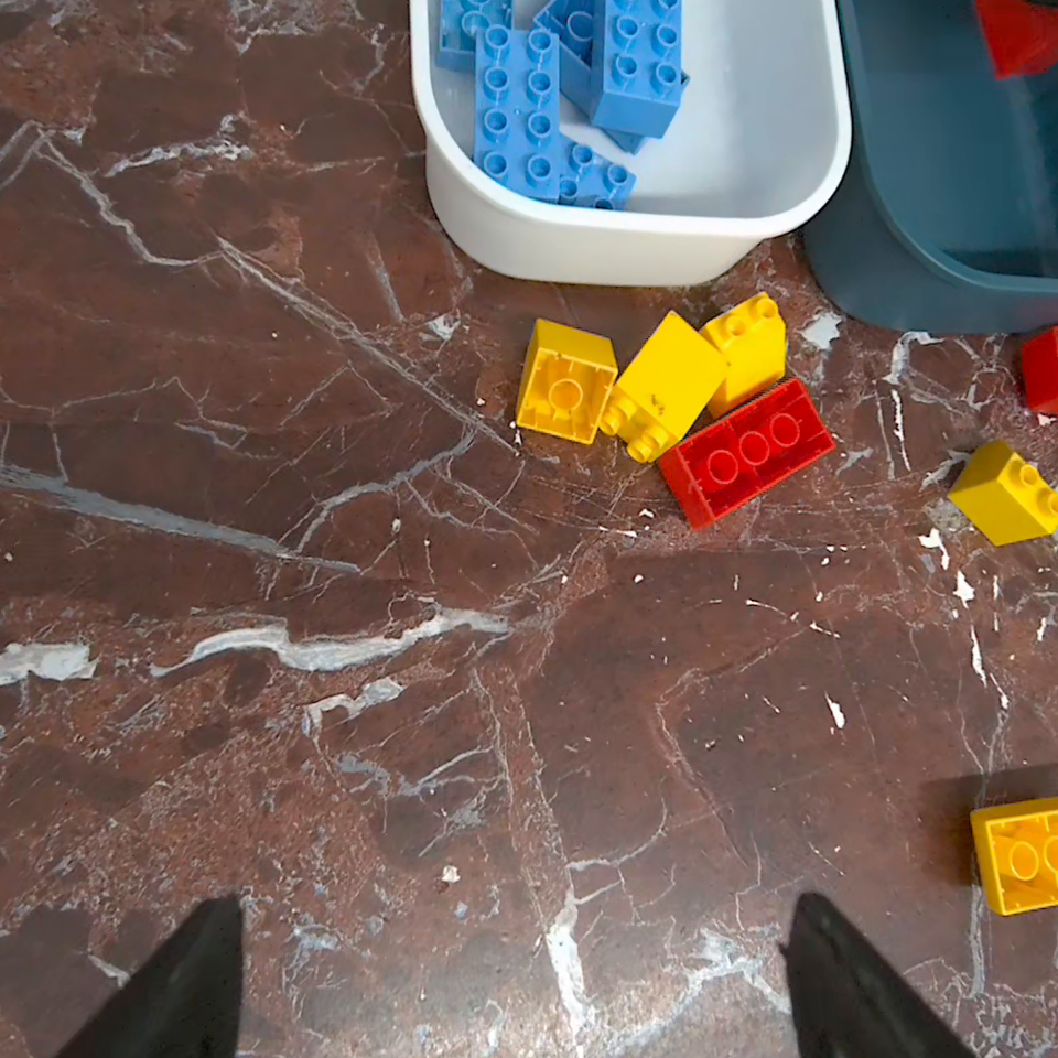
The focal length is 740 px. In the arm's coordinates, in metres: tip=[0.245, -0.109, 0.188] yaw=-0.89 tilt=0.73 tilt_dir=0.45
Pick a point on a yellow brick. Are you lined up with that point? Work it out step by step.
Yellow brick: at (1014, 506)
Where the gripper would land, going straight down: (409, 793)
Offset right in the image: about 0.246 m
Offset up in the image: about 0.105 m
Image right, in the arm's axes = (cos(yaw), sin(yaw)) = (cos(-0.89), sin(-0.89)) = (0.629, -0.777)
Image up, in the arm's axes = (-sin(yaw), cos(yaw)) = (0.777, 0.629)
Move = offset right * image right + offset up * image up = 0.246 * (0.629, -0.777) + 0.105 * (0.777, 0.629) = (0.236, -0.125) m
Goal = tip + move = (0.245, -0.109) + (0.236, -0.125) = (0.481, -0.234) m
Length of the move = sqrt(0.236^2 + (-0.125)^2) = 0.267 m
Lined up (within 0.02 m)? 0.267 >= 0.02, so no
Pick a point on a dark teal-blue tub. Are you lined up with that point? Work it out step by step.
Dark teal-blue tub: at (1028, 194)
Where the gripper would land, going straight down: (409, 793)
Offset right in the image: about 0.299 m
Offset up in the image: about 0.262 m
Image right, in the arm's axes = (cos(yaw), sin(yaw)) = (cos(-0.89), sin(-0.89)) = (0.629, -0.777)
Image up, in the arm's axes = (-sin(yaw), cos(yaw)) = (0.777, 0.629)
Move = offset right * image right + offset up * image up = 0.299 * (0.629, -0.777) + 0.262 * (0.777, 0.629) = (0.392, -0.068) m
Goal = tip + move = (0.245, -0.109) + (0.392, -0.068) = (0.637, -0.177) m
Length of the move = sqrt(0.392^2 + (-0.068)^2) = 0.398 m
Lined up (within 0.02 m)? 0.398 >= 0.02, so no
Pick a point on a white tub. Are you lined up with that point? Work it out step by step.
White tub: at (734, 180)
Where the gripper would land, going straight down: (409, 793)
Offset right in the image: about 0.134 m
Offset up in the image: about 0.242 m
Image right, in the arm's axes = (cos(yaw), sin(yaw)) = (cos(-0.89), sin(-0.89)) = (0.629, -0.777)
Image up, in the arm's axes = (-sin(yaw), cos(yaw)) = (0.777, 0.629)
Move = offset right * image right + offset up * image up = 0.134 * (0.629, -0.777) + 0.242 * (0.777, 0.629) = (0.272, 0.048) m
Goal = tip + move = (0.245, -0.109) + (0.272, 0.048) = (0.517, -0.061) m
Length of the move = sqrt(0.272^2 + 0.048^2) = 0.276 m
Lined up (within 0.02 m)? 0.276 >= 0.02, so no
